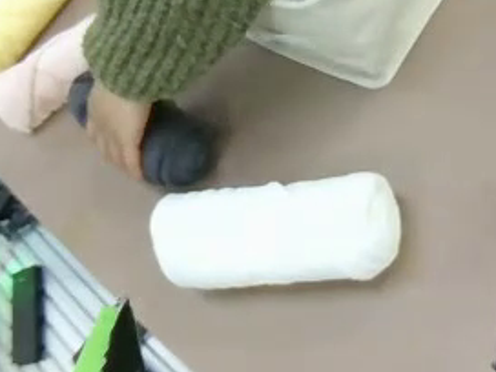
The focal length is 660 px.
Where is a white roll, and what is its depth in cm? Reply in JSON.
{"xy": [274, 230], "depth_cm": 52.3}
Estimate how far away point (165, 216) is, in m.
0.575
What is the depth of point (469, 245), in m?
0.525
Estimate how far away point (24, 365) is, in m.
0.883
